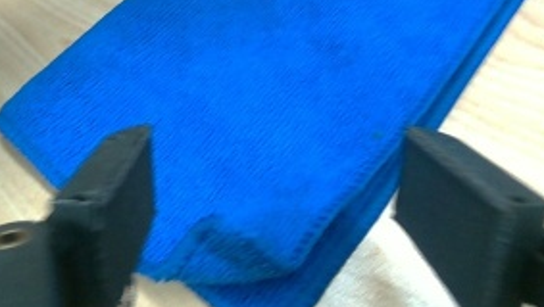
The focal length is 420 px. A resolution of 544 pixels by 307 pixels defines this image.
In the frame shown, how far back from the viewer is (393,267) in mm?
136

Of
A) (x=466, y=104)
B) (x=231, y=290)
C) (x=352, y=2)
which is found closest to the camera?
(x=231, y=290)

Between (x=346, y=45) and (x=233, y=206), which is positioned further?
(x=346, y=45)

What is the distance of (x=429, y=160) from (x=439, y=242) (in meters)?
0.016

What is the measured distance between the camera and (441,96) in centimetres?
16.1

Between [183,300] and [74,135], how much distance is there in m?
0.080

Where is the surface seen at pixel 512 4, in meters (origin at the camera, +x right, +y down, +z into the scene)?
(0.101, -0.063, 0.180)

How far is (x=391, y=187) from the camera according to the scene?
14.7cm

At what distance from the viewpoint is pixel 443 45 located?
17.1cm

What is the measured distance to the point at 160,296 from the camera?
136mm

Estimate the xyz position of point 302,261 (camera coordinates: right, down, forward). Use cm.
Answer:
(0.9, 3.4, 13.6)

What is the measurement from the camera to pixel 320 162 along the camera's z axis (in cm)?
15.2

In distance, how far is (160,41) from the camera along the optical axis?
0.611ft

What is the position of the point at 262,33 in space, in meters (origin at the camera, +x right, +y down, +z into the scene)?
(-0.004, -0.054, 0.185)

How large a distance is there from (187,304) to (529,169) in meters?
0.121

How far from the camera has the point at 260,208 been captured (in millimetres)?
145

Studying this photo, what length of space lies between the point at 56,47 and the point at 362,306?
0.182 metres

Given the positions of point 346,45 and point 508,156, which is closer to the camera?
point 508,156

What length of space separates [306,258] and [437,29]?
109 mm

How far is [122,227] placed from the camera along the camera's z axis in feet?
0.243

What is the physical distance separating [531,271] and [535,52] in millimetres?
130

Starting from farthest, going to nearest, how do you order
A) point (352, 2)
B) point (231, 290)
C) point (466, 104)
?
1. point (352, 2)
2. point (466, 104)
3. point (231, 290)

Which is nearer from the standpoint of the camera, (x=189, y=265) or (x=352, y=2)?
(x=189, y=265)
